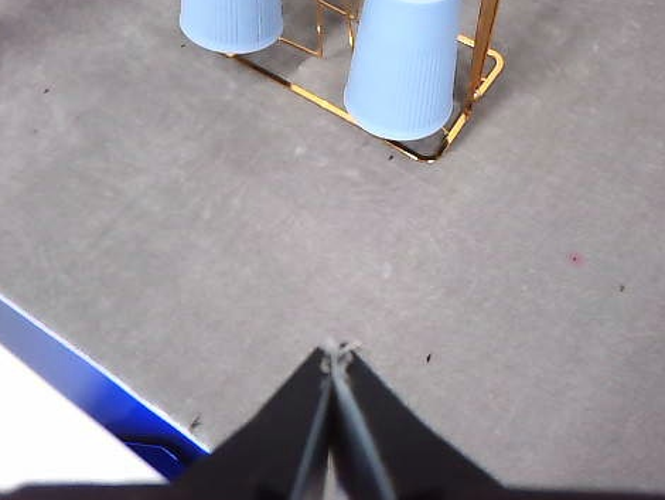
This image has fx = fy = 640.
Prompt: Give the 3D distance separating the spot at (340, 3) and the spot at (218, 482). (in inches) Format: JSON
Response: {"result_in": 21.9}

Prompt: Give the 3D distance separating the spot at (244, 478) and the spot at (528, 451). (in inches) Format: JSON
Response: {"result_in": 14.6}

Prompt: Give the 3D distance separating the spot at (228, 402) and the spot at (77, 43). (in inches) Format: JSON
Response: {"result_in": 13.8}

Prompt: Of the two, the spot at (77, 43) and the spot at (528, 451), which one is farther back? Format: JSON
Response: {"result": "spot at (77, 43)"}

